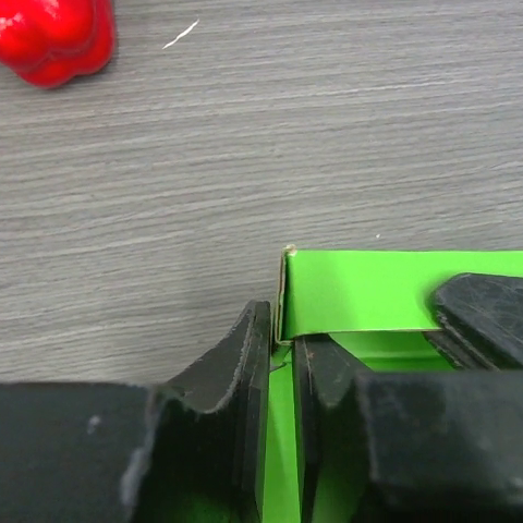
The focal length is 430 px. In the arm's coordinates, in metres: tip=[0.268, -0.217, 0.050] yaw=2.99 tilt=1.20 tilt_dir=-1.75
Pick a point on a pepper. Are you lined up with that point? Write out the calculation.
Pepper: pixel (52, 40)
Where the gripper would land if it went straight down: (280, 316)
Offset right in the image ≈ -0.095 m
Offset up in the image ≈ 0.112 m
Image right, in the arm's axes = (cos(yaw), sin(yaw)) = (cos(2.99), sin(2.99)) = (-0.989, 0.151)
Image up, in the arm's axes = (-sin(yaw), cos(yaw)) = (-0.151, -0.989)
Move = offset right × image right + offset up × image up = -0.095 × (-0.989, 0.151) + 0.112 × (-0.151, -0.989) = (0.077, -0.125) m
New position = tip + move = (0.268, -0.217) + (0.077, -0.125) = (0.345, -0.342) m
Distance to move = √(0.077² + (-0.125)²) = 0.147 m
Lined up (within 0.02 m)? 0.147 ≥ 0.02, so no
